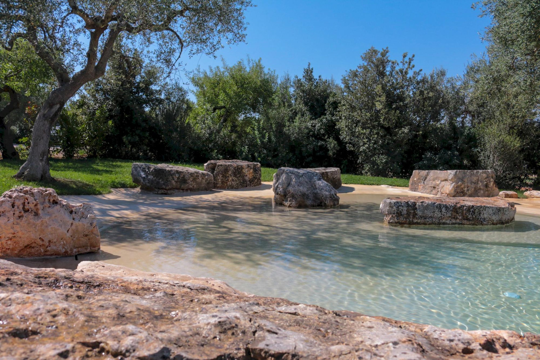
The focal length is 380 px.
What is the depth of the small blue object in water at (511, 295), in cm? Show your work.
Endpoints: (503, 293), (520, 296)
Real span ≈ 20.0 cm
Span in the image = √((520 - 503)² + (296 - 293)²) = 17 px
Depth = focal length · real span / span in the image = 380 · 20.0 / 17 = 447.1 cm
